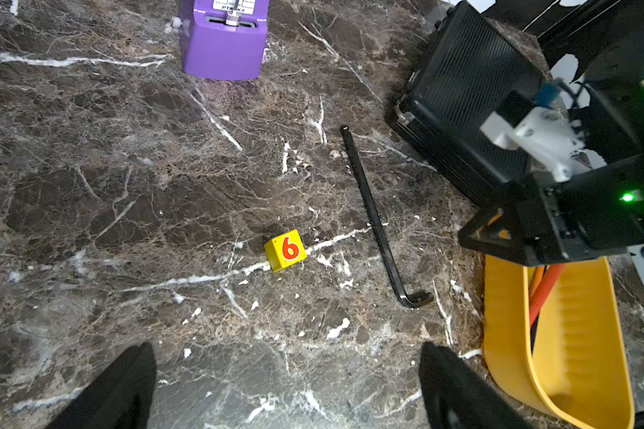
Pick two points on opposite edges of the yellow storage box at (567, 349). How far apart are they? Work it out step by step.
Physical size ≈ 17.8 cm
Edge pixels: (483, 348), (624, 350)
Size in pixels = √((624 − 483)² + (350 − 348)²) = 141 px
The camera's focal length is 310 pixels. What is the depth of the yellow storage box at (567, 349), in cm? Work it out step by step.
Depth = focal length × physical size ÷ size in pixels = 310 × 17.8 ÷ 141 = 39.1 cm
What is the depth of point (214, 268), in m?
0.291
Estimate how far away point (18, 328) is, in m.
0.229
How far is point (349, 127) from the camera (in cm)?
41.5
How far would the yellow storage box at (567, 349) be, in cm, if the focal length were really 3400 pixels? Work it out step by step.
Depth = focal length × physical size ÷ size in pixels = 3400 × 17.8 ÷ 141 = 429.2 cm
